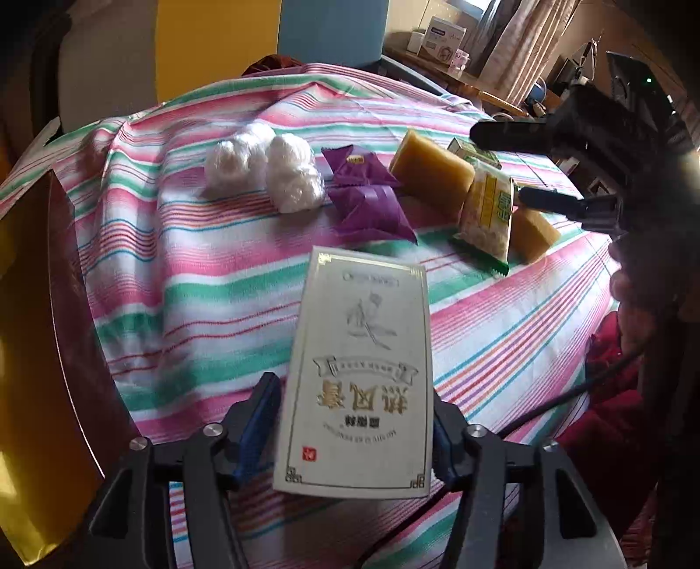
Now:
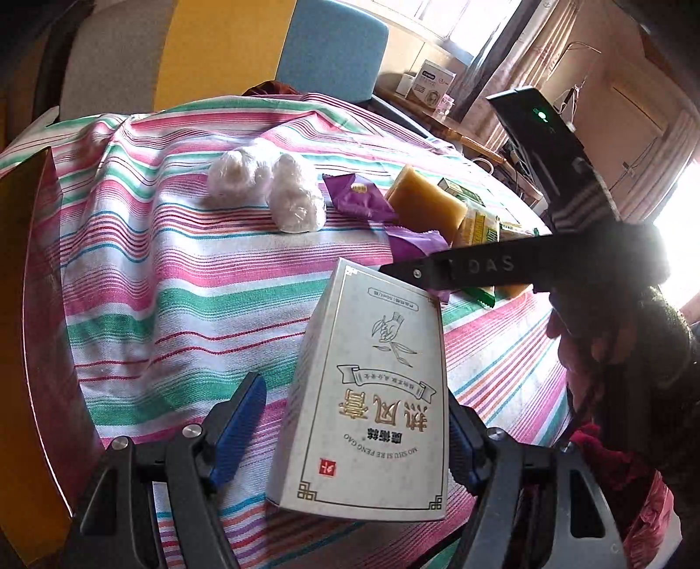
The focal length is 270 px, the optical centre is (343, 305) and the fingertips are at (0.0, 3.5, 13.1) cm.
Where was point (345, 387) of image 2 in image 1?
[322, 378]
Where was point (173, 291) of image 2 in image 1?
[180, 286]
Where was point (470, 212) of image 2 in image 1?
[480, 175]
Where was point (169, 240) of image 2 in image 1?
[173, 238]
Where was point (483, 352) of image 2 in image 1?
[492, 323]
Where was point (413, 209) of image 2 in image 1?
[419, 175]
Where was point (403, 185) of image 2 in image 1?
[406, 151]
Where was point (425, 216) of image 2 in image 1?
[432, 181]
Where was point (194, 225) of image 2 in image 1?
[196, 219]
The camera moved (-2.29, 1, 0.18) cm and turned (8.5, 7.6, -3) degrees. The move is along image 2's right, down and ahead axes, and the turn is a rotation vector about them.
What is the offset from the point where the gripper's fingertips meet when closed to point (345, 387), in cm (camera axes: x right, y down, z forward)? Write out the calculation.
Match in image 1: (322, 378)
Lens distortion: small
Without the rotation = (322, 378) rotated by (-8.5, -7.6, 3) degrees = (278, 423)
Shift in x = 278 - 345 = -67 px
Pixels from centre = 278 - 343 = -65 px
Depth = (focal length · move right - pixels from centre · move ahead) / shift = (270 · (-2.29) - (-65) · 0.18) / (-67) = (-618.3 - (-11.7)) / (-67) = -606.6 / (-67) = 9.1 cm
Right of the camera = (x - centre x) · depth / focal length = (345 - 343) · 9.1 / 270 = 0.1 cm
Down from the camera = (y - centre y) · depth / focal length = (387 - 305) · 9.1 / 270 = 2.8 cm
Offset = (right, down, depth) - fingertips = (0.1, 2.8, 9.1) - (0.0, 3.5, 13.1) = (0.1, -0.7, -4.0) cm
Would closing now pinch that exact spot? maybe
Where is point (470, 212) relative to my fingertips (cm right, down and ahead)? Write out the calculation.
Match in image 1: (480, 175)
Lens distortion: too large to triangulate
Depth ≈ 23.5 cm
Right of the camera ≈ 12.6 cm
Down from the camera ≈ -9.3 cm
Offset = (right, down, depth) - fingertips = (12.6, -9.3, 23.5) - (0.0, 3.5, 13.1) = (12.6, -12.8, 10.4) cm
Would closing now pinch that exact spot? no
